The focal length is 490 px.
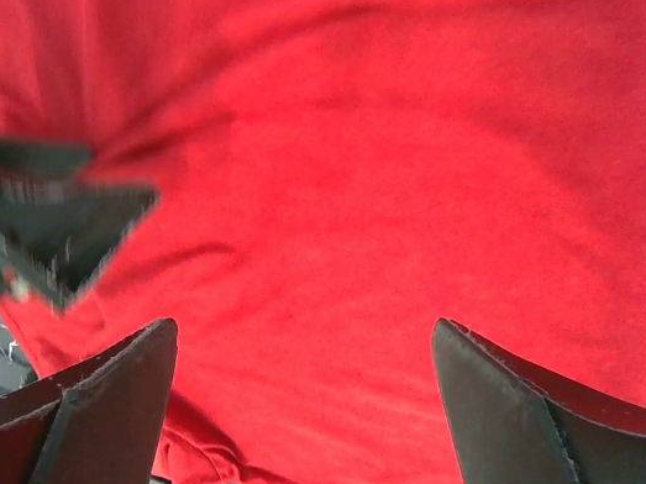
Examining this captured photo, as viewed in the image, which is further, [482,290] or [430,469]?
[430,469]

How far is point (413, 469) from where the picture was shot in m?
0.33

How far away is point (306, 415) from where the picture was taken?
1.141 feet

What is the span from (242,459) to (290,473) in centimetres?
4.3

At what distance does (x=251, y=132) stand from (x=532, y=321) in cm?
19.3

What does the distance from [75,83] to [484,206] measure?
27.1cm

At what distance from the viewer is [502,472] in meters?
0.10

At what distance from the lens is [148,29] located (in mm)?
290

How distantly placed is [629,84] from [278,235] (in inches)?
7.67

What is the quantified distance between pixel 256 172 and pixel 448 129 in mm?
114

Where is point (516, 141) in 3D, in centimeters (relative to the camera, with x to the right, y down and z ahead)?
(9.5, -4.9, 24.2)

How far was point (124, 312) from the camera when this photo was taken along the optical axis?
370mm

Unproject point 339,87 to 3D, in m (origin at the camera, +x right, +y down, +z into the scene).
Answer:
(0.008, -0.082, 0.263)

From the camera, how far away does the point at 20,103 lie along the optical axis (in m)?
0.34

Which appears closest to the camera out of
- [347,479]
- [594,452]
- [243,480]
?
[594,452]

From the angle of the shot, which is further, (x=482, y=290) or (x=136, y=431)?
(x=482, y=290)

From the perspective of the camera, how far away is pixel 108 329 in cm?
37.1

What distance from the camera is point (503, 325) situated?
0.902 feet

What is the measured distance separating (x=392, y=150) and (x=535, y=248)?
9.1 centimetres

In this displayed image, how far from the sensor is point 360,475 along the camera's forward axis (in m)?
0.35

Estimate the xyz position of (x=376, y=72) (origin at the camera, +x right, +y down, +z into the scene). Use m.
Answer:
(0.027, -0.087, 0.254)

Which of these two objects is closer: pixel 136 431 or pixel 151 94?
pixel 136 431

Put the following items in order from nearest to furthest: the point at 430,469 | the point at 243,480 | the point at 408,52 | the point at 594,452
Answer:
1. the point at 594,452
2. the point at 408,52
3. the point at 430,469
4. the point at 243,480
